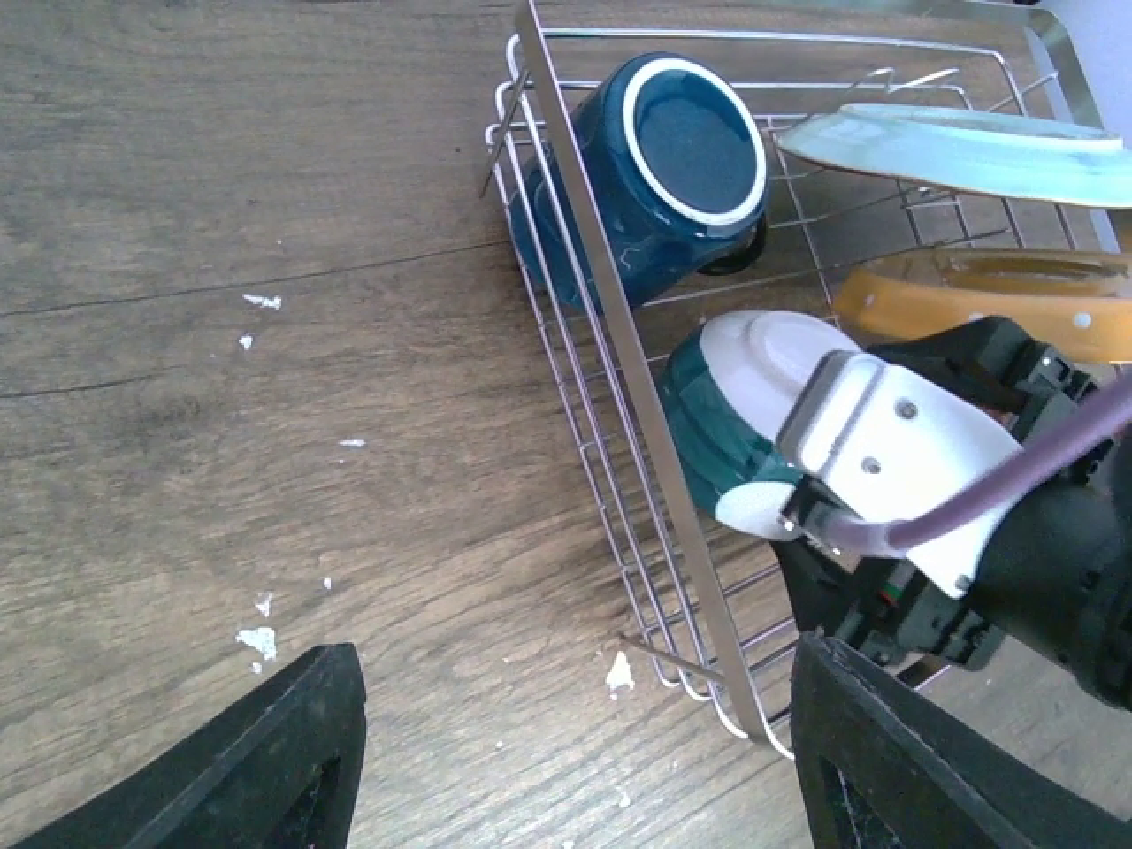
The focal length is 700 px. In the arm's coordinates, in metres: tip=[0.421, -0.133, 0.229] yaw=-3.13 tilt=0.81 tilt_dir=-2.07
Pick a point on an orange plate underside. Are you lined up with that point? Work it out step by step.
Orange plate underside: pixel (991, 301)
Going straight down, the gripper lands at: (341, 634)
Error right in the picture ≈ 0.262 m
Error up in the picture ≈ 0.145 m
Picture right, in the arm's axes = (cos(yaw), sin(yaw)) = (cos(-3.13), sin(-3.13)) = (-1.000, -0.012)
Picture up, in the arm's axes = (-sin(yaw), cos(yaw)) = (0.012, -1.000)
Move = error right × picture right + error up × picture up = 0.262 × (-1.000, -0.012) + 0.145 × (0.012, -1.000) = (-0.260, -0.148) m
New position = tip + move = (0.421, -0.133) + (-0.260, -0.148) = (0.161, -0.281) m
Distance to move = √((-0.260)² + (-0.148)²) = 0.299 m
Lined up (within 0.02 m)? 0.299 ≥ 0.02, so no
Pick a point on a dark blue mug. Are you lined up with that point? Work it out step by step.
Dark blue mug: pixel (673, 168)
Going straight down, the gripper lands at: (341, 634)
Error right in the picture ≈ 0.092 m
Error up in the picture ≈ 0.170 m
Picture right, in the arm's axes = (cos(yaw), sin(yaw)) = (cos(-3.13), sin(-3.13)) = (-1.000, -0.012)
Picture up, in the arm's axes = (-sin(yaw), cos(yaw)) = (0.012, -1.000)
Move = error right × picture right + error up × picture up = 0.092 × (-1.000, -0.012) + 0.170 × (0.012, -1.000) = (-0.090, -0.171) m
New position = tip + move = (0.421, -0.133) + (-0.090, -0.171) = (0.331, -0.304) m
Distance to move = √((-0.090)² + (-0.171)²) = 0.193 m
Lined up (within 0.02 m)? 0.193 ≥ 0.02, so no
